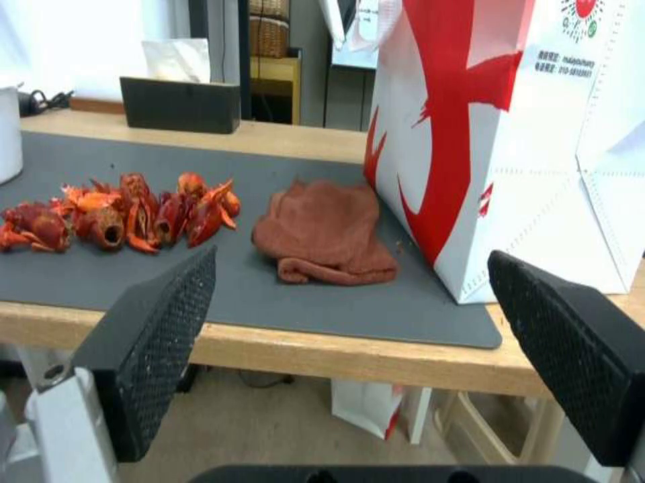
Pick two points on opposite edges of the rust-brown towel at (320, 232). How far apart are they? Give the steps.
Physical span ≈ 12.6 cm
Endpoints: (252, 232), (374, 232)
Apparent span = 374 - 252 = 122 px
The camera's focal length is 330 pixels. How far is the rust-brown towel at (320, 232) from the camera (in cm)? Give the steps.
Distance = focal length * physical span / apparent span = 330 * 12.6 / 122 = 34.1 cm
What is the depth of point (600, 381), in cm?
7.4
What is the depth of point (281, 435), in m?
1.077
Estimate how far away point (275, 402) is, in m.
1.165
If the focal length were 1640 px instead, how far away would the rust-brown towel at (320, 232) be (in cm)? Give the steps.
Distance = focal length * physical span / apparent span = 1640 * 12.6 / 122 = 169.4 cm
